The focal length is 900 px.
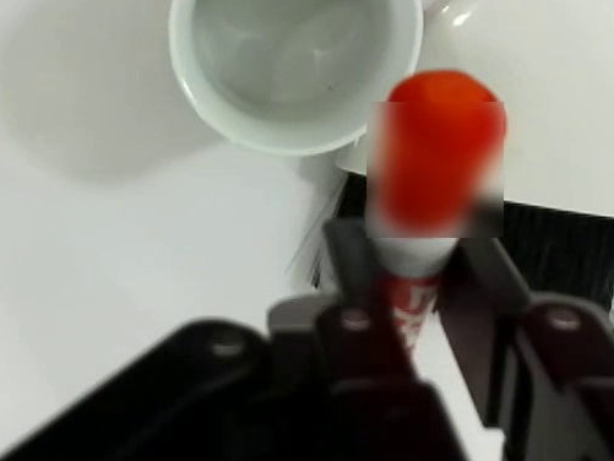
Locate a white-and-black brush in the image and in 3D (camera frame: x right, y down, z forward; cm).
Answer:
(550, 69), at (11.2, -7.5, 42.2)

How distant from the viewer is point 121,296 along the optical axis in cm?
43.1

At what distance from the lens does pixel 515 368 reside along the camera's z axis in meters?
0.14

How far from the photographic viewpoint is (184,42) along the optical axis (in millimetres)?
321

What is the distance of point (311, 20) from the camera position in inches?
14.71

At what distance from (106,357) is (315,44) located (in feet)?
0.61

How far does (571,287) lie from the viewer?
0.46 metres

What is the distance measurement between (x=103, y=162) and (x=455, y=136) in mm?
305

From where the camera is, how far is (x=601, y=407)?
0.341 feet

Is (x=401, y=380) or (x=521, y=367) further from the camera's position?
(x=521, y=367)

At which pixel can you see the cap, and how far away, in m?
(438, 134), 0.136 m

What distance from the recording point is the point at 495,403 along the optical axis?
0.480 feet

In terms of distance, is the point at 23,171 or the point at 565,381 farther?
the point at 23,171

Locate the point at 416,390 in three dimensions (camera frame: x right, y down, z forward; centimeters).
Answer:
(1.2, 1.8, 10.6)

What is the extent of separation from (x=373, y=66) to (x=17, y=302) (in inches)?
8.21

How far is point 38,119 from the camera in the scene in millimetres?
409

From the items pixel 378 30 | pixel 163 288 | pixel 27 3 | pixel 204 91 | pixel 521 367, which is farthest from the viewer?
pixel 163 288

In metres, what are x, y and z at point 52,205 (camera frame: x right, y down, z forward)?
(-0.121, -0.012, 0.419)

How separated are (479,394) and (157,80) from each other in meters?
0.29
